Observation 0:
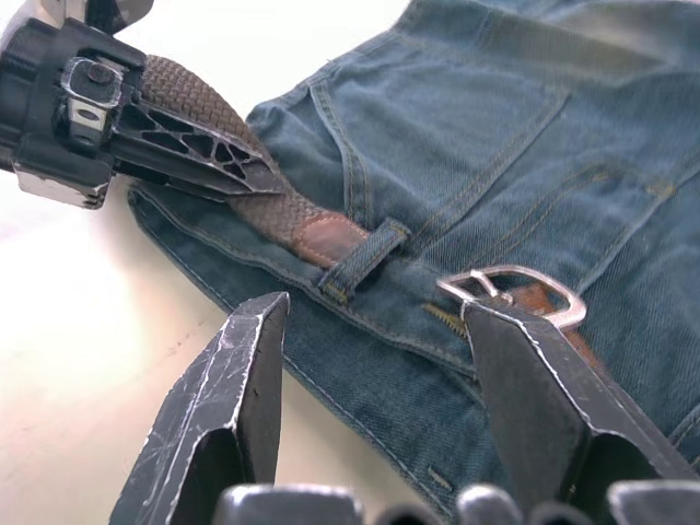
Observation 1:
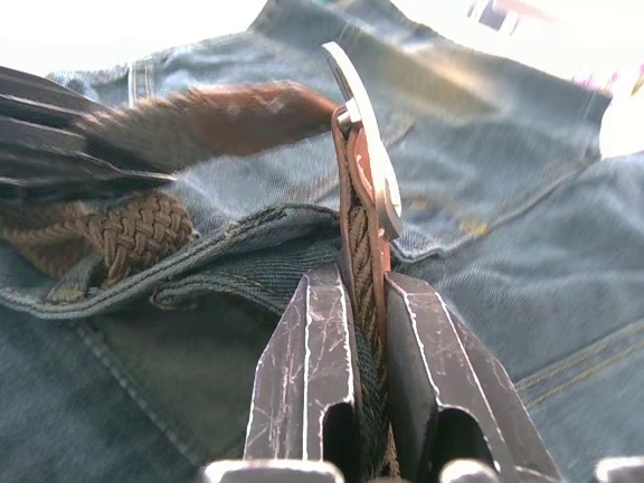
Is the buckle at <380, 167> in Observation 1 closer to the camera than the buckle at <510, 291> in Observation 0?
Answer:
yes
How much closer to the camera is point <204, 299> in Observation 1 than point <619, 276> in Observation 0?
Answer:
5.0 centimeters
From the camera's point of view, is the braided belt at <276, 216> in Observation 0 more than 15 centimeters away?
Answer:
yes
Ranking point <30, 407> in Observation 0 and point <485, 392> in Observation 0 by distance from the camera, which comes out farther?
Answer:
point <30, 407> in Observation 0
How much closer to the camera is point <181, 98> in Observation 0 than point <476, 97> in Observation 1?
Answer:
13.6 centimeters
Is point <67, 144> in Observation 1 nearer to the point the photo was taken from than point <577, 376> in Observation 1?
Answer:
yes
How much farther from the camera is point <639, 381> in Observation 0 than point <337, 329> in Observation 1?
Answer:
8.4 centimeters
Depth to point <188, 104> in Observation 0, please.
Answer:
18.2 centimeters
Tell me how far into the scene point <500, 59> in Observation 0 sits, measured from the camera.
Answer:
31.2 centimeters
